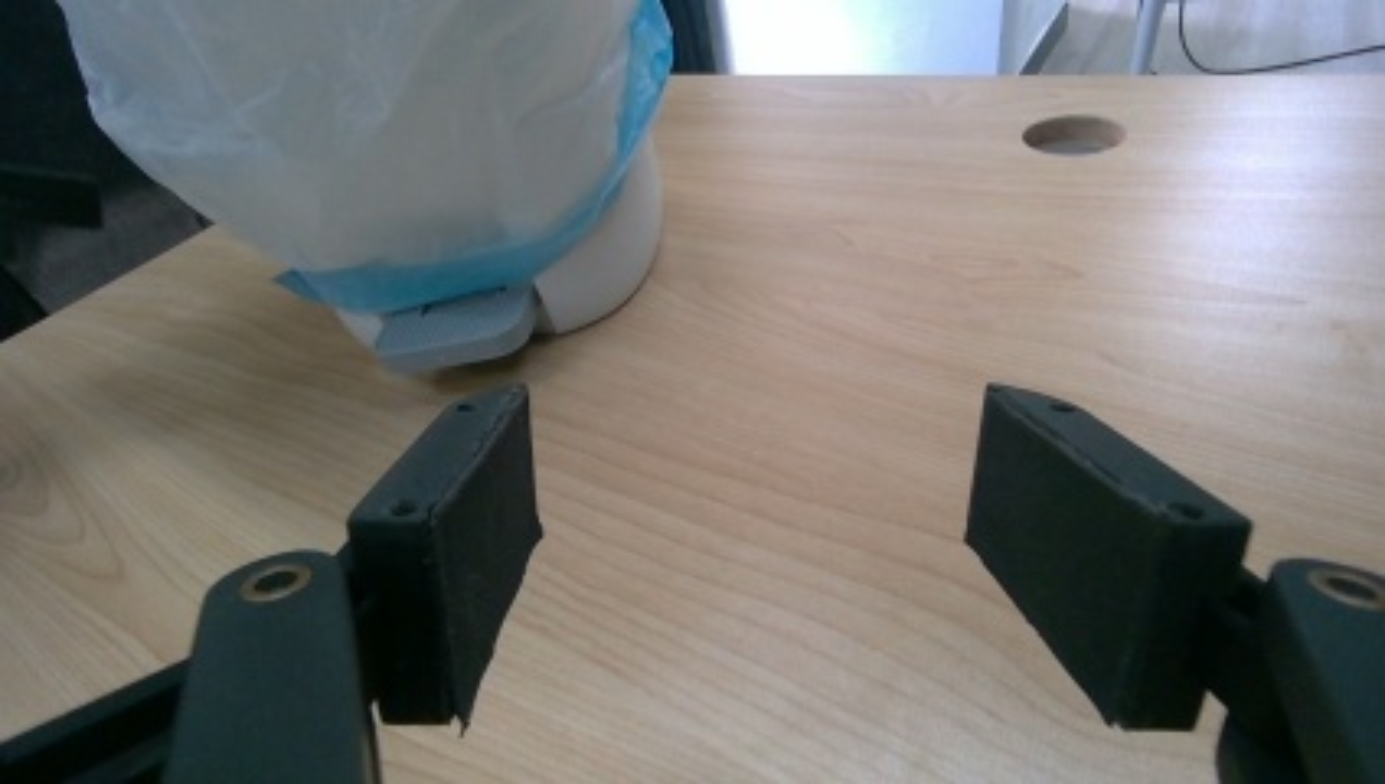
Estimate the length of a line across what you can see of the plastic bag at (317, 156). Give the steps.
Physical size ≈ 18.0 cm
Edge pixels: (132, 156), (628, 156)
Size in pixels = 628 - 132 = 496 px
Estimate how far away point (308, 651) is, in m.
0.06
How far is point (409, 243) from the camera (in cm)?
27.6
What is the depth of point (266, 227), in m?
0.27
